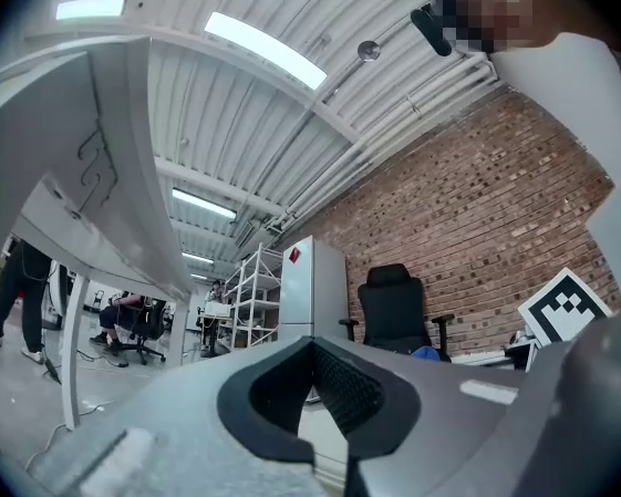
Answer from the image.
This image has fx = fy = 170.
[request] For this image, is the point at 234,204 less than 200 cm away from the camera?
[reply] no
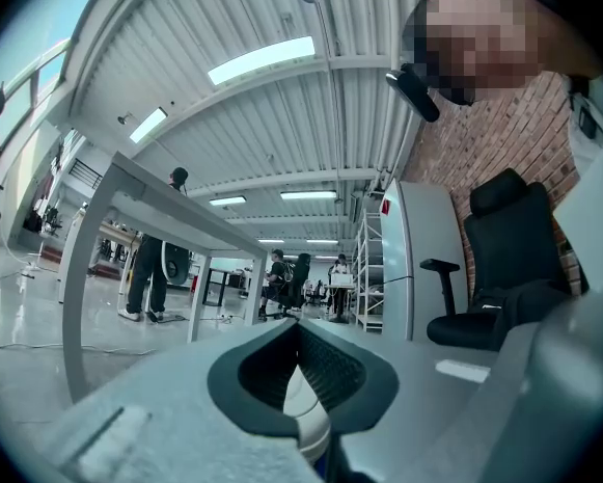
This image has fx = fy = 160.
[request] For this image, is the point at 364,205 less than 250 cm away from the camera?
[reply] no
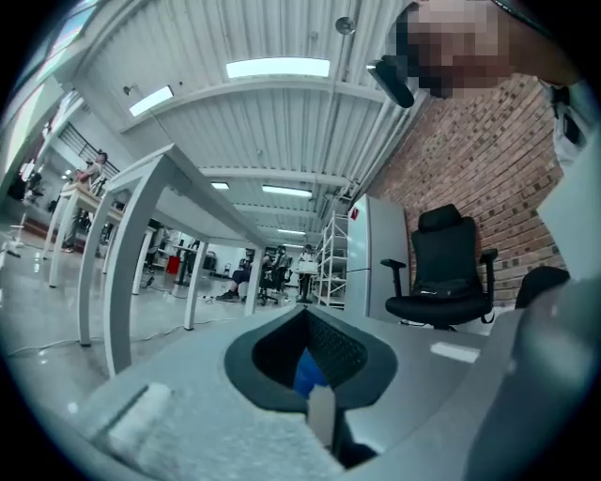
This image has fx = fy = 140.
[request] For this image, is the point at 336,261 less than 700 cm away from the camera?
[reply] yes
